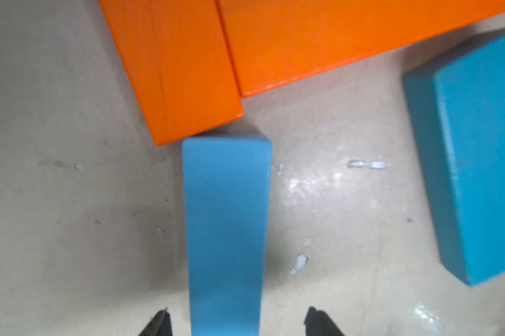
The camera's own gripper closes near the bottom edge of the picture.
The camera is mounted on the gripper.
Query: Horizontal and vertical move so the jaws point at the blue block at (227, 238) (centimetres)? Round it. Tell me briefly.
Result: About 1 centimetre left and 4 centimetres up.
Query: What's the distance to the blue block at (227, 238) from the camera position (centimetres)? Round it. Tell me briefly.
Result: Around 8 centimetres.
